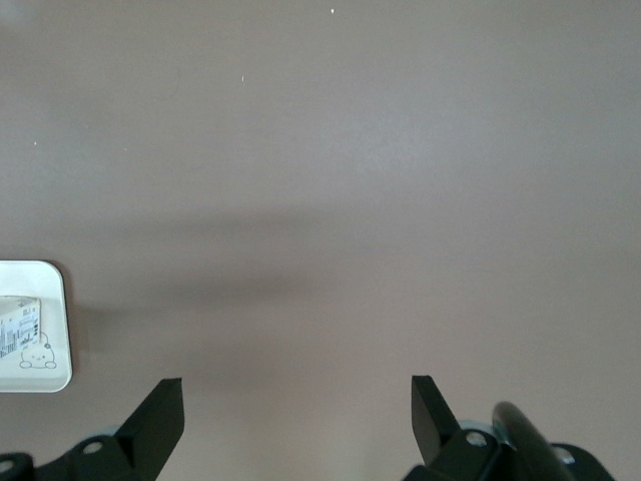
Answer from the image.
i need the depth for pixel 384,401
Roughly is fine.
roughly 633 mm
Estimate the distance between the camera and pixel 487,414. Roughly is fine.
roughly 634 mm
Say the depth of pixel 338,79. Roughly is fine.
roughly 550 mm
Please verify whether the lens is less than 1000 mm from pixel 352,251.
yes
Estimate the distance between the camera and pixel 32,382. Roughly is fine.
roughly 631 mm
Please tell me the depth of pixel 163,314 as seen from the camera. Roughly is fine.
roughly 614 mm
Using depth, how far is pixel 189,319 from pixel 338,79? Roughly is fine.
roughly 428 mm
